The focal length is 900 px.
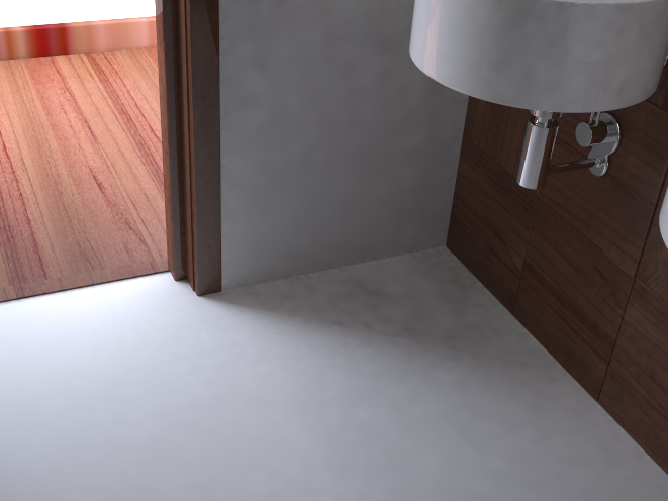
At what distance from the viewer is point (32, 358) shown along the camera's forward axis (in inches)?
73.2

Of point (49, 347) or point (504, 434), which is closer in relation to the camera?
point (504, 434)

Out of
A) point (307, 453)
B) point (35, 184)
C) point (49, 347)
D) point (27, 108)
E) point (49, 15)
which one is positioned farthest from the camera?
point (49, 15)

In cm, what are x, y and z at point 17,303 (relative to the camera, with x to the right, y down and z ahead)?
(-71, 12, 201)

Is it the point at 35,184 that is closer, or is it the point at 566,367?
the point at 566,367

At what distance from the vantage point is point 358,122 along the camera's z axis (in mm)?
2006

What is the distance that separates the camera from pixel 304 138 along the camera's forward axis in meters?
1.97

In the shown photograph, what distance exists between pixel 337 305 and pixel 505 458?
0.56 meters

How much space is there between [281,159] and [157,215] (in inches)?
20.8

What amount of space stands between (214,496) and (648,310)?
0.86m

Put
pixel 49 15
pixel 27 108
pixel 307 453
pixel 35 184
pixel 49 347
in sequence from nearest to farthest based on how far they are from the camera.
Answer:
pixel 307 453 → pixel 49 347 → pixel 35 184 → pixel 27 108 → pixel 49 15

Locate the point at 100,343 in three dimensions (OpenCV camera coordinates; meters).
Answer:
(-0.50, 0.20, 1.91)

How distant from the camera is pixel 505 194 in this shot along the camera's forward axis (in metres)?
2.03

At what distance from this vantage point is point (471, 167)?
2140mm

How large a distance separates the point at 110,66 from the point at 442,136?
5.03ft

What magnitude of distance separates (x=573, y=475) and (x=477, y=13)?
0.88 meters

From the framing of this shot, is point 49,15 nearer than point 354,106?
No

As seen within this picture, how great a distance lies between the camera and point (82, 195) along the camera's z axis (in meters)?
2.42

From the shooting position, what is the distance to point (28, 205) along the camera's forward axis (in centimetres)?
236

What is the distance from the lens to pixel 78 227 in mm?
2282

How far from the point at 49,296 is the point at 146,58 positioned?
4.81ft

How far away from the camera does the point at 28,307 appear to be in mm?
2001

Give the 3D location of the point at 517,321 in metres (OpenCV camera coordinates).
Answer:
(0.43, 0.17, 2.07)
